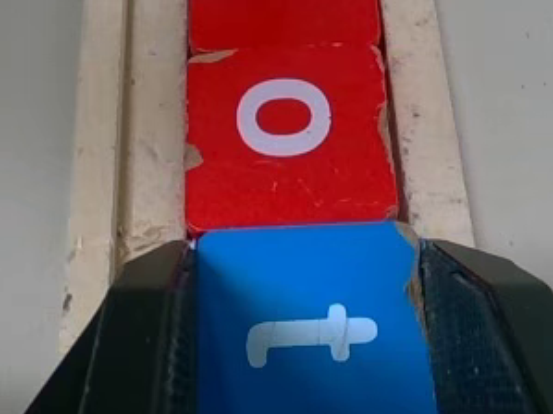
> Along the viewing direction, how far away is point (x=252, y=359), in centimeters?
9.1 cm.
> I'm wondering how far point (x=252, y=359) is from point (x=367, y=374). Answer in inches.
About 0.6 in.
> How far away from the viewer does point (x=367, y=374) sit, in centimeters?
Roughly 8.9 cm.
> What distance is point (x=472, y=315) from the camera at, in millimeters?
Depth: 80 mm.
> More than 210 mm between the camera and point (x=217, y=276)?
no
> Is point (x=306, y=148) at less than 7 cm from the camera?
no
